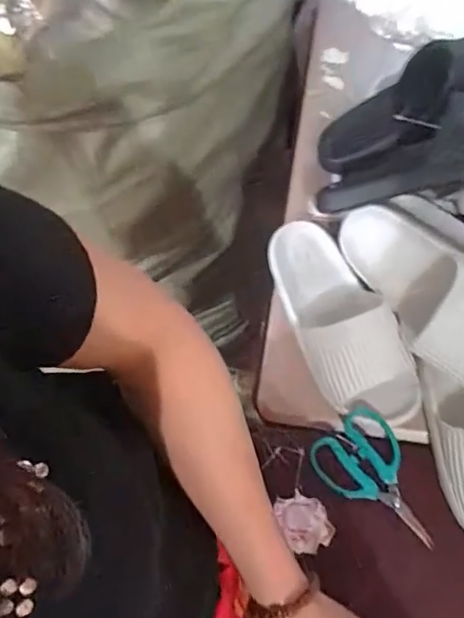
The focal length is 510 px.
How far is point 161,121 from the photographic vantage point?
679 mm

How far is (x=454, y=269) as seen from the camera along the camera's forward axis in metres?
0.467

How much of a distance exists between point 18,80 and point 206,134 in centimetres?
23.8

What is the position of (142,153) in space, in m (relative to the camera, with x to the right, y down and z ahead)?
(-0.111, -0.199, 0.697)

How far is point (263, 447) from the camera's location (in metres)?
0.535

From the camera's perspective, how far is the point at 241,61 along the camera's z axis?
2.292ft

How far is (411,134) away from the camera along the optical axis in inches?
22.11

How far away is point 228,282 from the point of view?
1066 millimetres

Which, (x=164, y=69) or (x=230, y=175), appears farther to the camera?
(x=230, y=175)

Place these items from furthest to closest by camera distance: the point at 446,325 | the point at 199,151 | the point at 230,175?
the point at 230,175 → the point at 199,151 → the point at 446,325

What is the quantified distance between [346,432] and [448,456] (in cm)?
10.9

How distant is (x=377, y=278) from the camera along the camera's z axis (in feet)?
1.815

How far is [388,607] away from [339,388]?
0.726 feet

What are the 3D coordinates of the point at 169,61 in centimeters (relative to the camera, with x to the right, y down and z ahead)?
(-6.8, -28.9, 63.3)

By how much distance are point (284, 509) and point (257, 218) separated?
0.637 metres

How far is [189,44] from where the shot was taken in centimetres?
63.6

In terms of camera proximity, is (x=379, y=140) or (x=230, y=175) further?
(x=230, y=175)

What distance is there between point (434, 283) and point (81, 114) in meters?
0.450

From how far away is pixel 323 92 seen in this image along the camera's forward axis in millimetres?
680

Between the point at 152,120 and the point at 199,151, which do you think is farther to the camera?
the point at 199,151

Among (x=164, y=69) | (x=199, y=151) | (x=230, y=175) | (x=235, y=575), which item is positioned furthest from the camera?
(x=230, y=175)

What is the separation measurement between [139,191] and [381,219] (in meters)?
0.353

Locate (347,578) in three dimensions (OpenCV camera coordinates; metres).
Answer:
(0.118, 0.273, 0.488)
